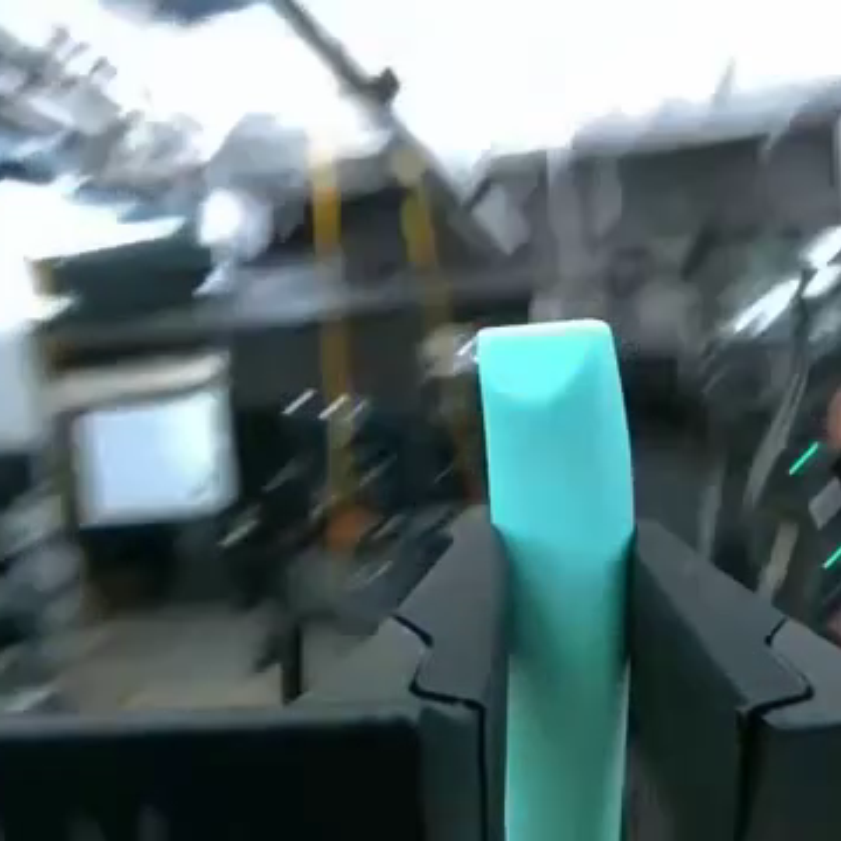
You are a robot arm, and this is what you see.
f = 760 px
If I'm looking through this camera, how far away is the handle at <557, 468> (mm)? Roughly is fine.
95
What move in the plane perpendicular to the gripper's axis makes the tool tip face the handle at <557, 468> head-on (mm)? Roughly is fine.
left by 3, then up by 18
